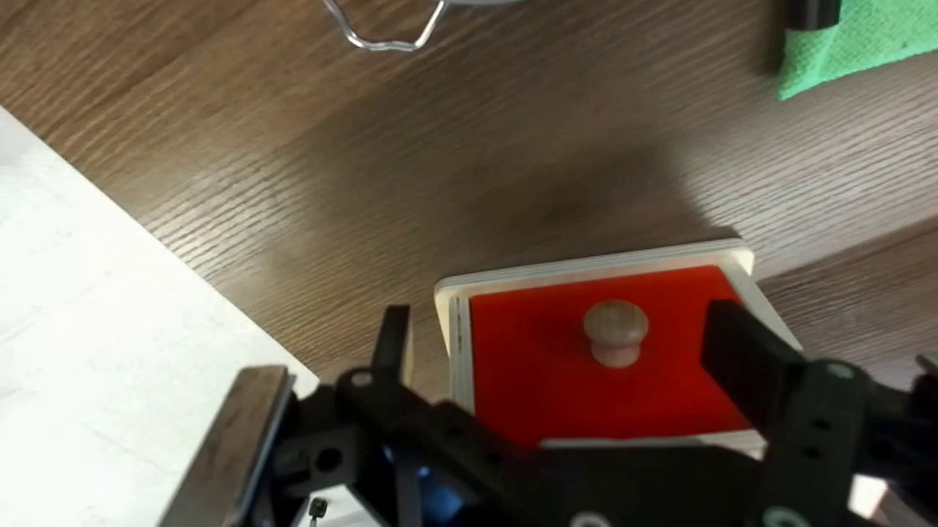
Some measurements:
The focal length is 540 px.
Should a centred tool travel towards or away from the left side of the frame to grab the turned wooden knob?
away from
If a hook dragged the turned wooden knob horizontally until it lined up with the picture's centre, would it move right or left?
left
